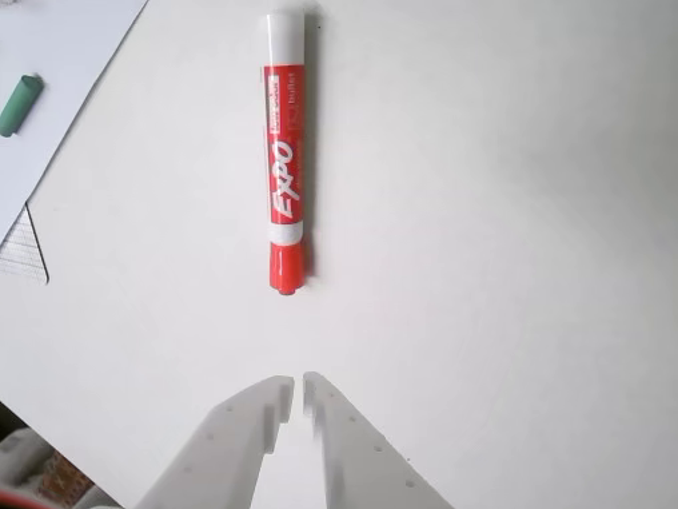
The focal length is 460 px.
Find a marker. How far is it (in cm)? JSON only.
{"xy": [284, 24], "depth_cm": 16.5}
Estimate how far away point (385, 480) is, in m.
0.090
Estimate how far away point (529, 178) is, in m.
0.171
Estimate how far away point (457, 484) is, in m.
0.260
